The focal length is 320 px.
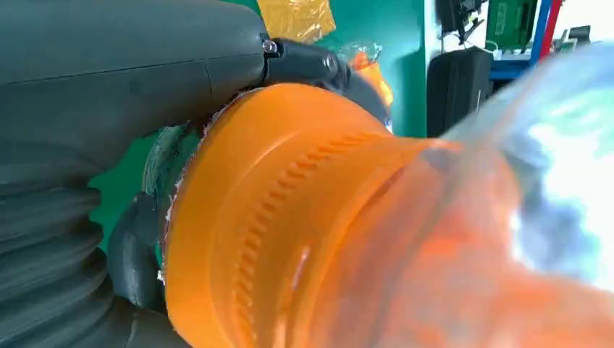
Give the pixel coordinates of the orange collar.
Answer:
(289,218)

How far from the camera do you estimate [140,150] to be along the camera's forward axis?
28.1 cm

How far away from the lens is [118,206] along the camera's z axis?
276 mm

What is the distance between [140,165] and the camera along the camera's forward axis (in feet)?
0.929
